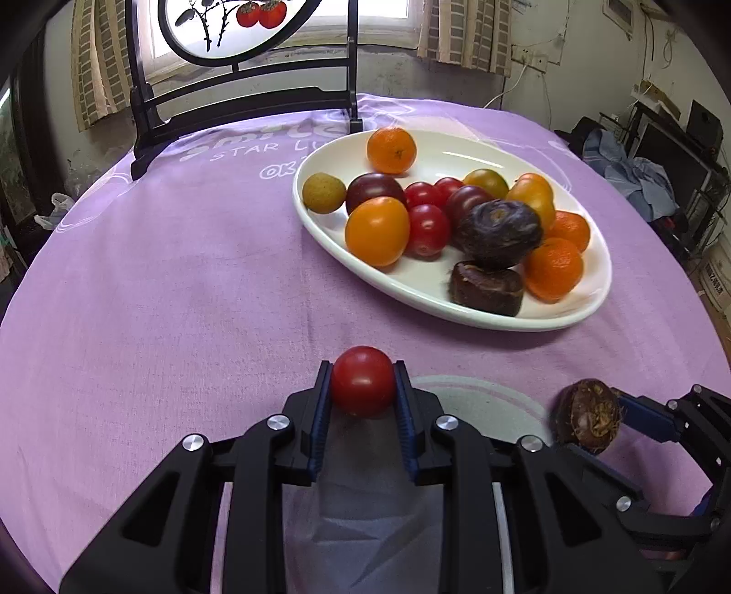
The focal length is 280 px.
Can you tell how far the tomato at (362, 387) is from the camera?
~10.1 cm

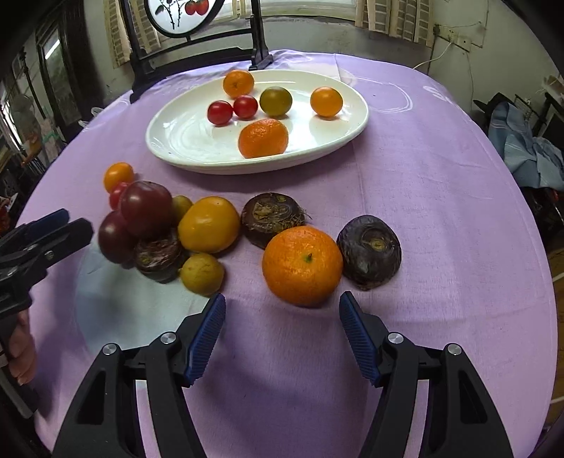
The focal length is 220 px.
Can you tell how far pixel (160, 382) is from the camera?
~4.9 cm

